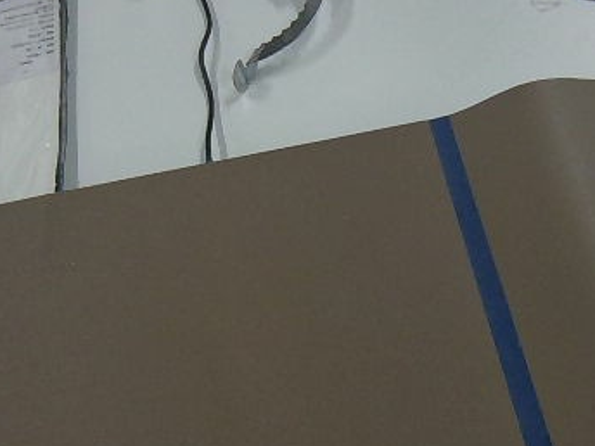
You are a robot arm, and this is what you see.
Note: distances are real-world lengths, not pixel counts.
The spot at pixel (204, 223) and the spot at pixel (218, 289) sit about 3.7 cm from each other.
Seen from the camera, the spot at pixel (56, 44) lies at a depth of 62.2 cm.
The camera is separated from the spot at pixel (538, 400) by 30.5 cm.
